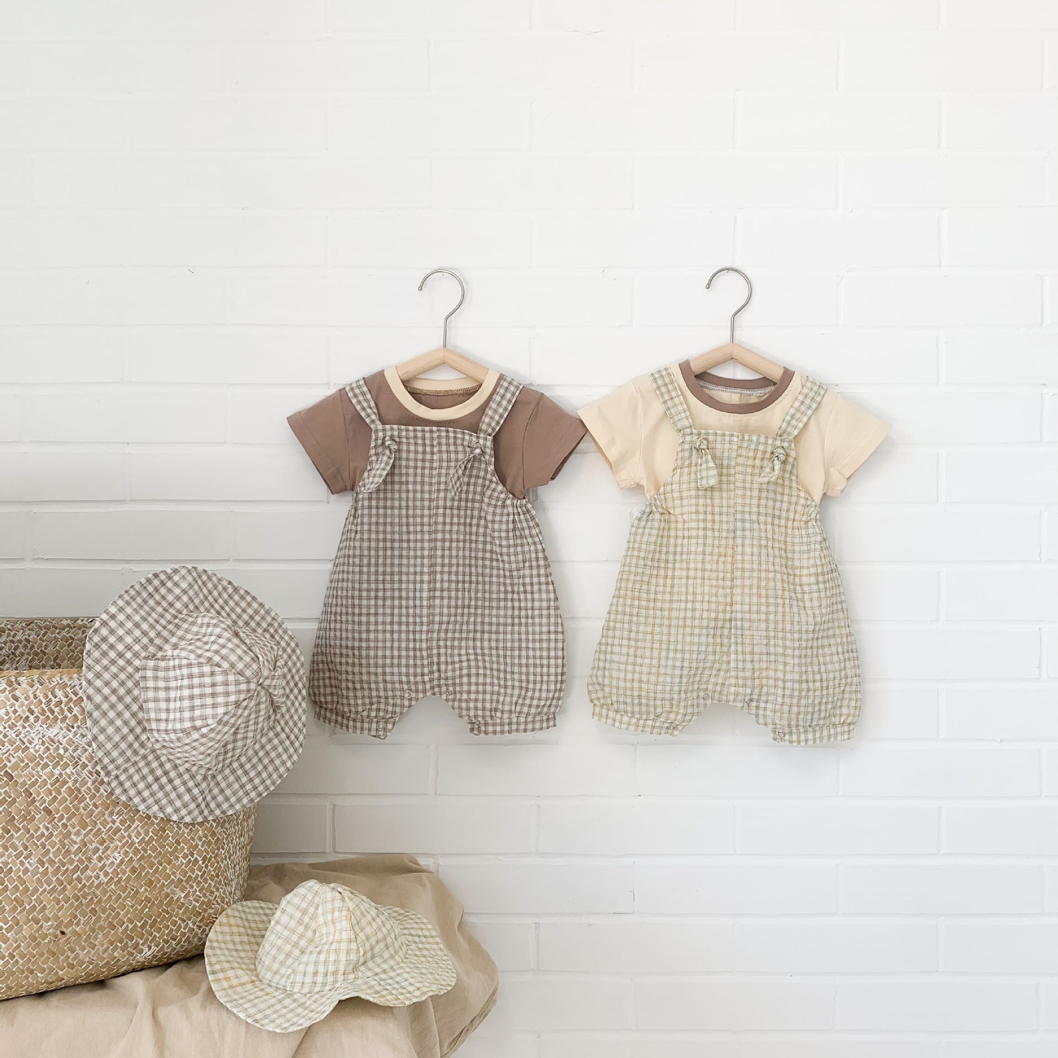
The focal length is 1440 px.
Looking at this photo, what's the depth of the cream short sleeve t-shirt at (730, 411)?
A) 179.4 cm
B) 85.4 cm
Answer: A)
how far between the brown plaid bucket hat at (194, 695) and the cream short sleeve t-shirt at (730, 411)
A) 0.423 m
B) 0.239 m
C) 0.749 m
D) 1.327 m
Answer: C)
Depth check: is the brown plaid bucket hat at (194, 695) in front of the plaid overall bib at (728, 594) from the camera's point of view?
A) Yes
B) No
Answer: A)
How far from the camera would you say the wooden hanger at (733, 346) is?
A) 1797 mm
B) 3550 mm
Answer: A)
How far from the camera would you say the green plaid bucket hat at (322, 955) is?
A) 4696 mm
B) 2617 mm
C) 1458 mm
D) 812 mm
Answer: C)
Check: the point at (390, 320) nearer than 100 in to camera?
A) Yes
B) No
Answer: A)
